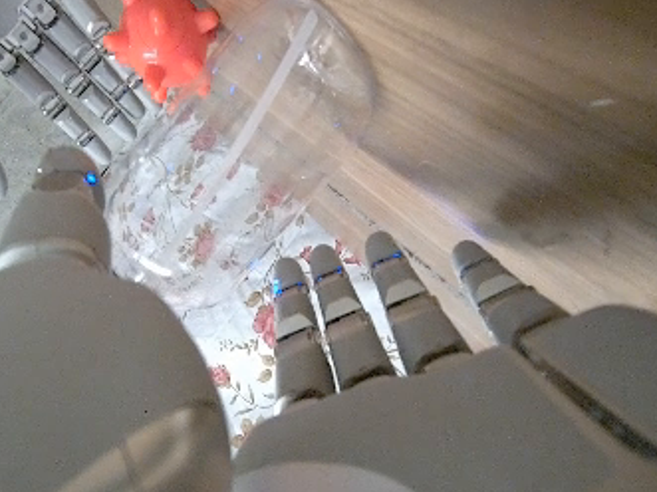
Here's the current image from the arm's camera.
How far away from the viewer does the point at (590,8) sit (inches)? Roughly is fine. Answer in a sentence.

The distance from the camera to the point at (590,8) is 3 in.

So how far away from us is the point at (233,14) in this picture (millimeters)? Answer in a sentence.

The point at (233,14) has a depth from the camera of 233 mm.

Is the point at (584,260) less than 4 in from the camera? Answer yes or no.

No

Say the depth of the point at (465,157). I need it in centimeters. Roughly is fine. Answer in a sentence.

From the viewpoint of this photo, the point at (465,157) is 16 cm away.

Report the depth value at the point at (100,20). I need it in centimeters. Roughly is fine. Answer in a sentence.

The camera sees the point at (100,20) at a depth of 30 cm.

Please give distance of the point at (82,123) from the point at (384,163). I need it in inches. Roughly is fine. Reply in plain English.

Straight-line distance, the point at (82,123) to the point at (384,163): 10 in.

